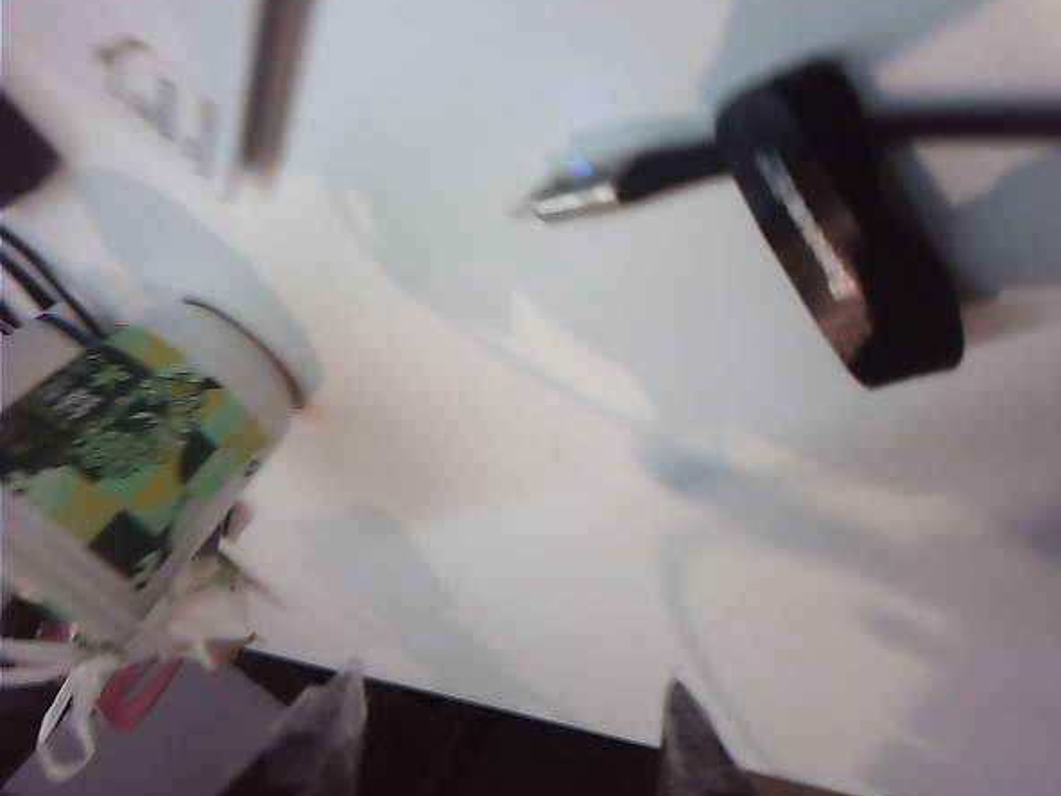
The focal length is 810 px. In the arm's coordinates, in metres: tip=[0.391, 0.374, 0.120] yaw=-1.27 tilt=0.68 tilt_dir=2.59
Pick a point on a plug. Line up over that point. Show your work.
Plug: pixel (619, 181)
Going straight down, the gripper lands at: (778, 281)
Offset right in the picture ≈ -0.026 m
Offset up in the picture ≈ 0.013 m
Picture right, in the arm's axes = (cos(yaw), sin(yaw)) = (cos(-1.27), sin(-1.27)) = (0.296, -0.955)
Picture up, in the arm's axes = (-sin(yaw), cos(yaw)) = (0.955, 0.296)
Move = offset right * picture right + offset up * picture up = -0.026 * (0.296, -0.955) + 0.013 * (0.955, 0.296) = (0.005, 0.029) m
New position = tip + move = (0.391, 0.374) + (0.005, 0.029) = (0.396, 0.403) m
Distance to move = sqrt(0.005^2 + 0.029^2) = 0.029 m
Lined up before the move (within 0.02 m)? 0.029 >= 0.02, so no
